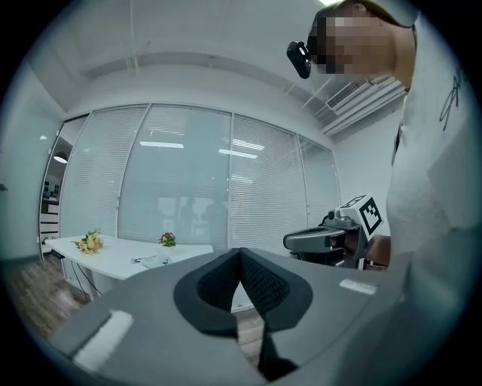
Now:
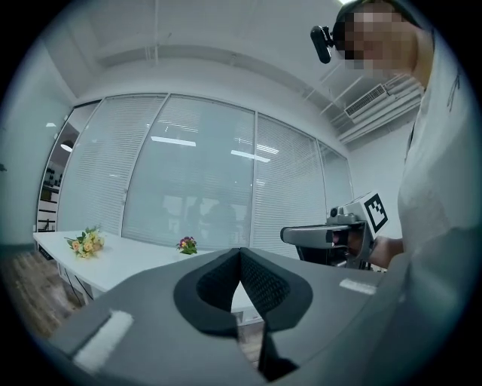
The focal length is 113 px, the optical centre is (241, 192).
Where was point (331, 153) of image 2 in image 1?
[315, 147]
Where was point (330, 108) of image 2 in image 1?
[311, 101]
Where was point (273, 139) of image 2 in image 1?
[249, 138]
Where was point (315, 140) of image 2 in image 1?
[295, 135]
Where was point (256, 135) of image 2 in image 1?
[233, 135]
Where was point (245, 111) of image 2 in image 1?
[222, 113]
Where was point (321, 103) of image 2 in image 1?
[303, 96]
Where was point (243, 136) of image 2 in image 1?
[219, 139]
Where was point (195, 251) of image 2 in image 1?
[174, 244]
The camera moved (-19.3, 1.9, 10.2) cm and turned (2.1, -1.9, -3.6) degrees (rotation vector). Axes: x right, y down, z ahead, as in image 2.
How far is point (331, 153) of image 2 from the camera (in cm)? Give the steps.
In image 1: (315, 147)
Lens distortion: too large to triangulate
Estimated depth ≈ 162.8 cm
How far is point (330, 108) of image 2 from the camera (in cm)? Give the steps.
In image 1: (311, 101)
Lens distortion: too large to triangulate
Estimated depth ≈ 173.3 cm
